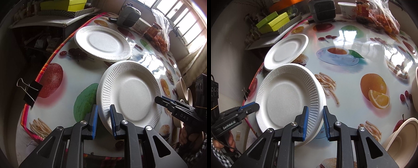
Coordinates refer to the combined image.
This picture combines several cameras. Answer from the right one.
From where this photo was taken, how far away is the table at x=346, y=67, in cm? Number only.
16.0
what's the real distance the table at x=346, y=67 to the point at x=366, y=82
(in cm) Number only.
5.3
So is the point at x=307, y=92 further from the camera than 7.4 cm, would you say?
Yep
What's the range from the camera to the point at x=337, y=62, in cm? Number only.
17.2
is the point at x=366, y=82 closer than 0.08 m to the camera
Nope
